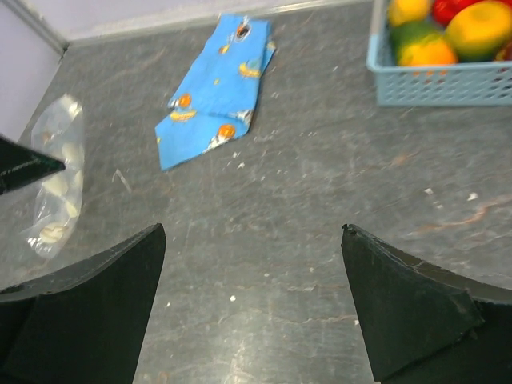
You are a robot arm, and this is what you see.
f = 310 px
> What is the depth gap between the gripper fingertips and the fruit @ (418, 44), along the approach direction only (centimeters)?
~33.7cm
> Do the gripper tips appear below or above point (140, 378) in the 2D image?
above
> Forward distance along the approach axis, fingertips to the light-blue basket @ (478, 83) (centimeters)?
~26.1cm
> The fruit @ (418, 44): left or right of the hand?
right
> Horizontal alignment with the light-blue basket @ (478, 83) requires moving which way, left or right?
right
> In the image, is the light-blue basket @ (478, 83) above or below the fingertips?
above
